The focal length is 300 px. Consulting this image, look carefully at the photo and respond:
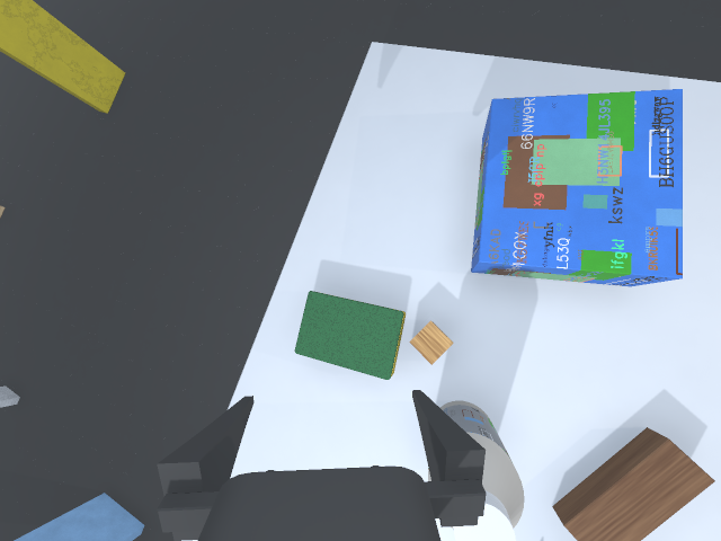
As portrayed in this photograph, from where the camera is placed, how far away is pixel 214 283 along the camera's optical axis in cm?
132.5

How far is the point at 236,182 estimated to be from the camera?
1.378m

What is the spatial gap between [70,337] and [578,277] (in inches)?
81.70

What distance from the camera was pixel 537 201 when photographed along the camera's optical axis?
9.67 inches

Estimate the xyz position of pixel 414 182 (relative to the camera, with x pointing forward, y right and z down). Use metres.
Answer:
(0.339, 0.061, -0.101)

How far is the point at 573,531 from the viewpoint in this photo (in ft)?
0.773

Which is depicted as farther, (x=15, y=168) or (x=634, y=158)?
(x=15, y=168)

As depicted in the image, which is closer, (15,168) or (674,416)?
(674,416)

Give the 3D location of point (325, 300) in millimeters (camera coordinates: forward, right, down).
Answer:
(315, -38, 32)

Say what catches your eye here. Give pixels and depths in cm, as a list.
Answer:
- cube (430,342): 28.1 cm
- block (632,491): 23.0 cm
- sponge (350,334): 30.3 cm
- bottle (493,480): 17.7 cm
- box (582,188): 23.9 cm

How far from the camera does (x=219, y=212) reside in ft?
4.516

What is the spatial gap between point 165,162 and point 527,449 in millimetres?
1823

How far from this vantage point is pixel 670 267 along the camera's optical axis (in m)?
0.216

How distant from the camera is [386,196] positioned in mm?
345

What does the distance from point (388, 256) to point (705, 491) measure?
1.074ft

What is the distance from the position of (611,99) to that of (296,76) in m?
1.459

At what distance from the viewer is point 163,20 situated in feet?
5.473

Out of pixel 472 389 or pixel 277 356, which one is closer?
pixel 472 389
